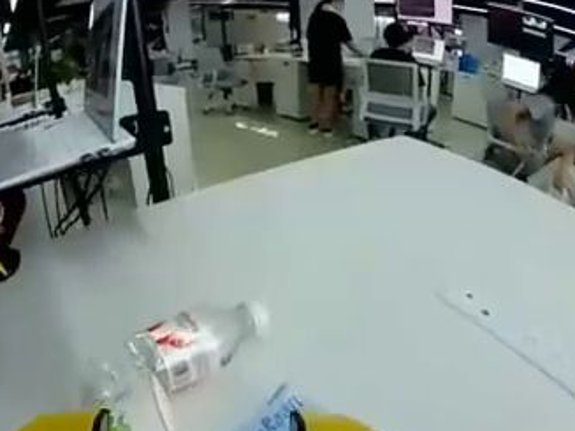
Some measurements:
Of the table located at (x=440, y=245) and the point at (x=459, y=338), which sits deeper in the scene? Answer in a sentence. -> My answer is the table located at (x=440, y=245).
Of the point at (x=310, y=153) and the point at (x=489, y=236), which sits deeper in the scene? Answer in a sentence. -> My answer is the point at (x=310, y=153).
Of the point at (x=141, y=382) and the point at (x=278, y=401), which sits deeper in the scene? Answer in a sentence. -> My answer is the point at (x=278, y=401).
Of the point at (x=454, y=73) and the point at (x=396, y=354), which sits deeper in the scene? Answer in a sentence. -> My answer is the point at (x=454, y=73).
